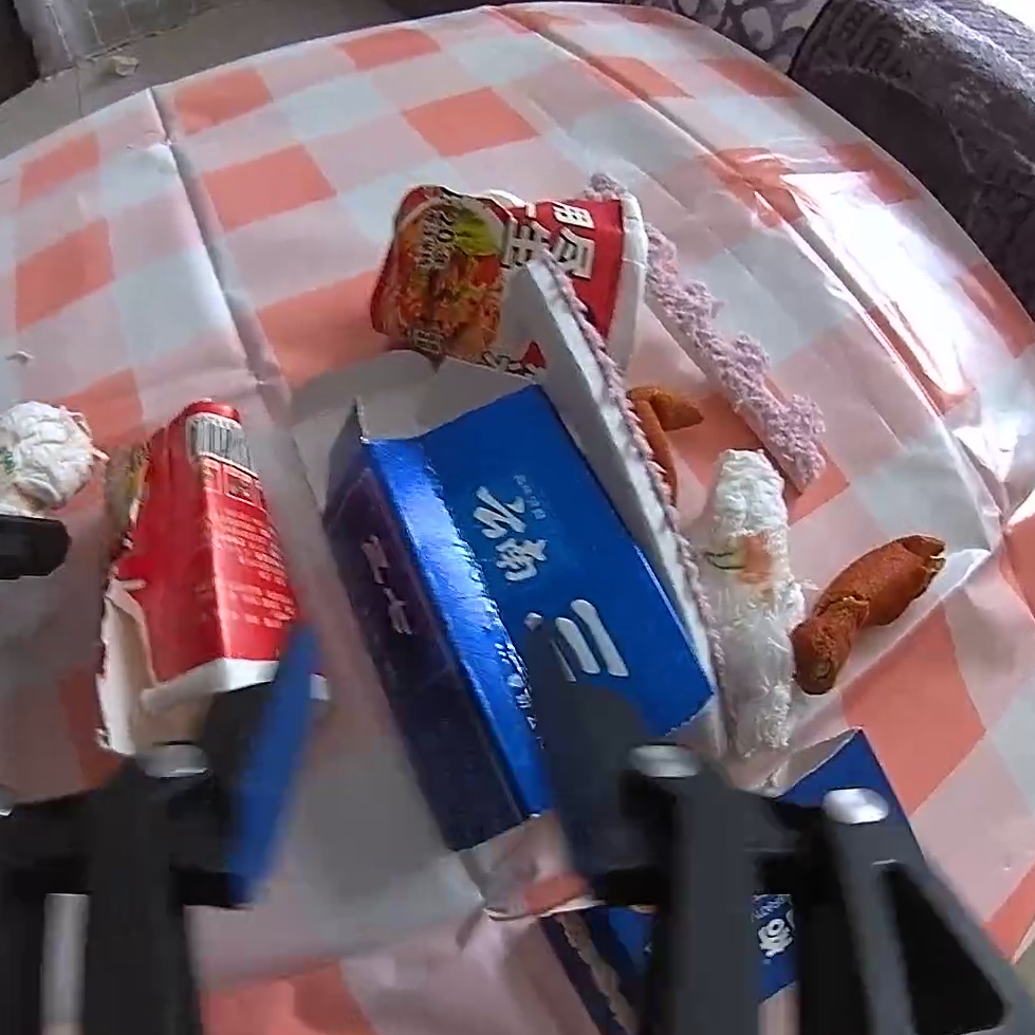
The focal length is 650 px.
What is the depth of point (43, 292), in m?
0.269
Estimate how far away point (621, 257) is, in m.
0.194
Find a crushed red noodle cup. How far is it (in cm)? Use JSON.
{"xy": [197, 573], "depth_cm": 15.1}
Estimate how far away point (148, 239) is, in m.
0.279
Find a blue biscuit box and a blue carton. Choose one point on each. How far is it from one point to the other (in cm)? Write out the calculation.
Blue biscuit box: pixel (461, 530), depth ≈ 16.9 cm
Blue carton: pixel (595, 941), depth ≈ 13.1 cm
Offset in the image plane ≈ 11.0 cm
Depth offset = 16.9 − 13.1 = 3.8 cm
Distance = √(offset in the image plane² + depth offset²) = √(11.0² + 3.8²) = 11.6 cm
